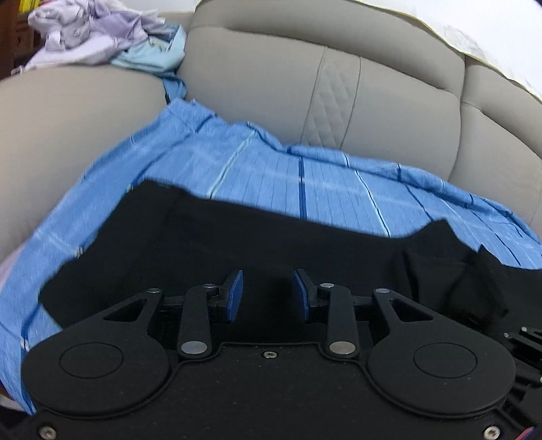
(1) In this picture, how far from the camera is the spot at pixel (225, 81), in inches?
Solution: About 19.4 in
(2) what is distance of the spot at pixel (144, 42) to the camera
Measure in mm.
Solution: About 424 mm
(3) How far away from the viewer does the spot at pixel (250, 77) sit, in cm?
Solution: About 48.5 cm
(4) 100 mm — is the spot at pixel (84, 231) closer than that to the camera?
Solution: No
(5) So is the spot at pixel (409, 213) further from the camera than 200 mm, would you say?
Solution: Yes
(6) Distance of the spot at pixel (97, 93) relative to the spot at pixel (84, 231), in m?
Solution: About 0.267 m
